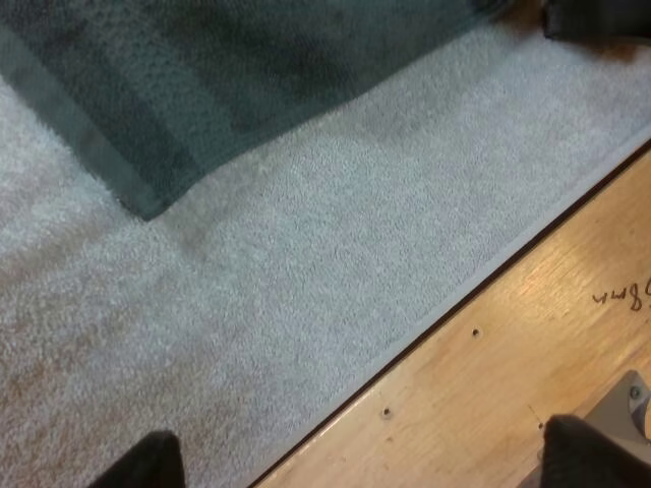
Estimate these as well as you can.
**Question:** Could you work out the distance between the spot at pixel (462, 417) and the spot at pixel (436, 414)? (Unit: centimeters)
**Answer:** 1.6 cm

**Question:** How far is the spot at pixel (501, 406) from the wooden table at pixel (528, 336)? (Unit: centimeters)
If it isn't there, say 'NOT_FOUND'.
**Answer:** 4.3 cm

